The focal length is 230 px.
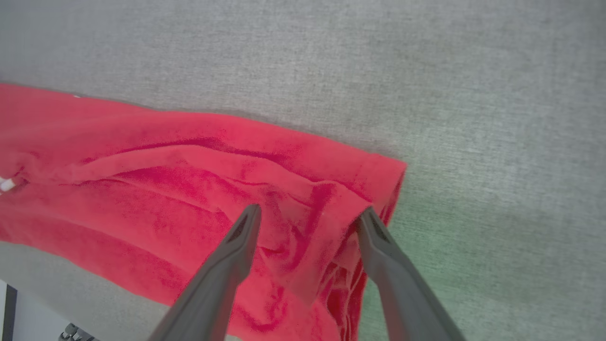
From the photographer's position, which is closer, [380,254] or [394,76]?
[380,254]

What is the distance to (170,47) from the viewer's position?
16.3 centimetres

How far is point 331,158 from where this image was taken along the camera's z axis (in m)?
0.120

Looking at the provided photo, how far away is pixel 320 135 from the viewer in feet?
0.438

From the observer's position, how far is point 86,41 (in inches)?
7.45

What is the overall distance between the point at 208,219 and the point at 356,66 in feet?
0.413

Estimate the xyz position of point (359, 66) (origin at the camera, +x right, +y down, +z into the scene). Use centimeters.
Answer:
(3.2, -5.9, 13.1)

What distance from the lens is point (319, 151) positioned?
0.122m

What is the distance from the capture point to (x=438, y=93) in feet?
0.397

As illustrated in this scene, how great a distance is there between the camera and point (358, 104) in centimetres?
13.0

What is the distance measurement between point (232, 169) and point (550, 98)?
0.167 meters

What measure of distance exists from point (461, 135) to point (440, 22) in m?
0.063

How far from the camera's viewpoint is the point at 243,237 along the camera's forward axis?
0.084 metres

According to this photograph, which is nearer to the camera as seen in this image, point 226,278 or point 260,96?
point 226,278

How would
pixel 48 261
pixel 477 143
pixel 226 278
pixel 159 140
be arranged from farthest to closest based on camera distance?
pixel 48 261
pixel 159 140
pixel 477 143
pixel 226 278

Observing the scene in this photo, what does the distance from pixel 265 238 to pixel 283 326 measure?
0.050m

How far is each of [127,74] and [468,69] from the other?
226 mm

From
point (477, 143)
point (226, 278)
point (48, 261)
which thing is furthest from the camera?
point (48, 261)

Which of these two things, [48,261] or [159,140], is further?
[48,261]

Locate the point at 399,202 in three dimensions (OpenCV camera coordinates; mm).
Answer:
(51, 17, 122)

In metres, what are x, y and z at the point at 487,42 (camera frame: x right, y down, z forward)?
(0.097, -0.067, 0.118)

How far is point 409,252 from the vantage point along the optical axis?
121 mm

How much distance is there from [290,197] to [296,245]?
2.6 cm
